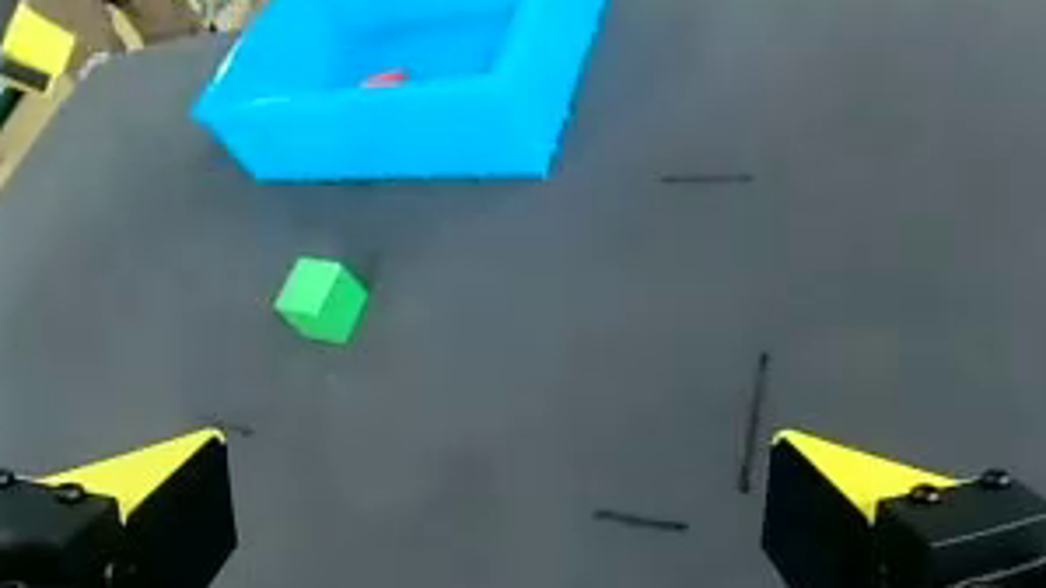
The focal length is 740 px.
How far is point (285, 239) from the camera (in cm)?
43.6
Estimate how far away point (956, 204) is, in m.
0.281
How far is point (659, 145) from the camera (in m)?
0.371
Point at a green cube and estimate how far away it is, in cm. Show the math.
Pixel: (320, 299)
Edge pixels: (284, 280), (362, 319)
Size in pixels = sqrt((362 - 284)^2 + (319 - 280)^2) = 87 px
Real size ≈ 4.5 cm
Depth = focal length * real size / size in pixels = 740 * 4.5 / 87 = 38.3 cm
